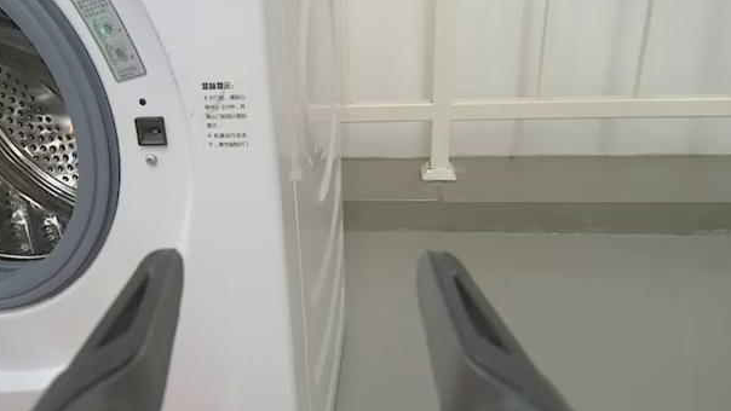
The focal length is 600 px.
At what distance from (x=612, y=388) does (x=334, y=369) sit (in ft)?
1.333

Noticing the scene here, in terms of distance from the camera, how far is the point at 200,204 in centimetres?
43.7

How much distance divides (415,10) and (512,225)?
52.7cm

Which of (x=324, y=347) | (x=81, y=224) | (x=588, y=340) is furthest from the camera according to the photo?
(x=588, y=340)

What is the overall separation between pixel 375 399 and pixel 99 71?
2.001 ft

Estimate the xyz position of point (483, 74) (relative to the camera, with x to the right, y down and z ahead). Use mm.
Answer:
(265, -305, 1434)

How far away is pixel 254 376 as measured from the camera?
501 millimetres

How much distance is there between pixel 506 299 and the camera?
109.9 cm

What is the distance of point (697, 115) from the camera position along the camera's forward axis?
1373mm

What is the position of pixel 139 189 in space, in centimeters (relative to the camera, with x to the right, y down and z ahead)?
(-18.2, -1.3, 45.6)

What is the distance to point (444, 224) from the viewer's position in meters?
1.336

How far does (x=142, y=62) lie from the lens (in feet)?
1.361

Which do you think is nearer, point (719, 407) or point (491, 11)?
point (719, 407)

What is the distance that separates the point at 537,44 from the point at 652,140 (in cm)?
38.9

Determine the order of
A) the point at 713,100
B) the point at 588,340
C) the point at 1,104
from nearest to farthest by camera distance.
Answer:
1. the point at 1,104
2. the point at 588,340
3. the point at 713,100

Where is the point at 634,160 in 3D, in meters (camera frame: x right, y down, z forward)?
(0.634, -0.108, 1.519)

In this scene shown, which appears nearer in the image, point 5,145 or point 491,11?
point 5,145

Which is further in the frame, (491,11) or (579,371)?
(491,11)

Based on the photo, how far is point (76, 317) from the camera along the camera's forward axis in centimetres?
51.0

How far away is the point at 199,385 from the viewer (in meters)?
0.507

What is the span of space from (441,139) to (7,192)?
0.900m

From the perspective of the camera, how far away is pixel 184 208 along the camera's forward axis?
458 millimetres

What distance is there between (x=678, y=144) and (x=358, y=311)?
954 mm
